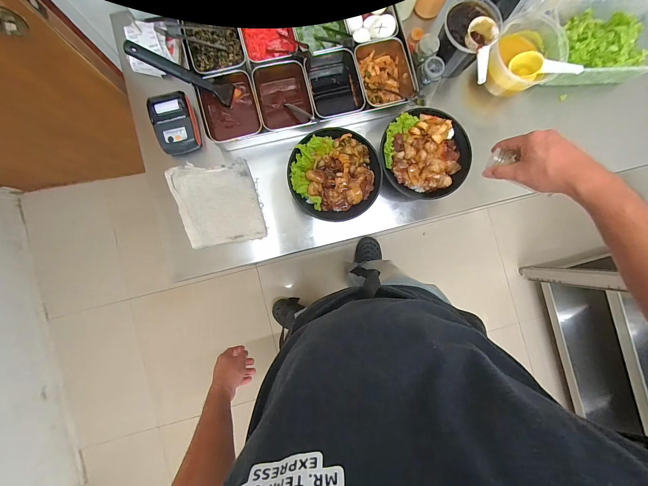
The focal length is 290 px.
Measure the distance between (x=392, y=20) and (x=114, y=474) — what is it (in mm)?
2027

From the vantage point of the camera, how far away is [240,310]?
1.57m

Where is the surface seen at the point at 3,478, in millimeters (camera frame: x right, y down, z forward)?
(-1138, 837, 1031)

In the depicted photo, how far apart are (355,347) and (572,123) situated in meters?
0.92

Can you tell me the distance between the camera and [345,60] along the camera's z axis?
0.59 m

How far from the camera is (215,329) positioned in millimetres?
1497

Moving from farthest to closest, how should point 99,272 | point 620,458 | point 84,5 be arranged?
point 99,272 > point 84,5 > point 620,458

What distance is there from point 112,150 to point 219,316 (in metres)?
0.88

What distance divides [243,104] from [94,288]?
129.3cm

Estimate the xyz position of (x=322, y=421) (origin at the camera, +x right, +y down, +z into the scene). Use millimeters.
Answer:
(-1, 134, 217)

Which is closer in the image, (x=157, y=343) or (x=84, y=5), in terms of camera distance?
(x=84, y=5)

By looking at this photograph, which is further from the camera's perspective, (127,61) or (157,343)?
(157,343)

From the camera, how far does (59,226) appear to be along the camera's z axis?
1166mm

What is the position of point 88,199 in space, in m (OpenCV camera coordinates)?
(-1.013, -0.187, 1.253)

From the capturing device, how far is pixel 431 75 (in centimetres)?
55.0

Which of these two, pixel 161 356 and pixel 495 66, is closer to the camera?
pixel 495 66

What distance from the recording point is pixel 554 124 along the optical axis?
29.74 inches

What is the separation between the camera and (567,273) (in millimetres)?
1223

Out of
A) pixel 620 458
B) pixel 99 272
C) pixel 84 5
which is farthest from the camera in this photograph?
pixel 99 272

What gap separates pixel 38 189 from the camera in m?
1.13

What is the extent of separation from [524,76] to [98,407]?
74.90 inches

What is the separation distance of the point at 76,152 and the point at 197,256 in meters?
0.78

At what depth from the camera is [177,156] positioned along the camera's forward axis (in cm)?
58.3
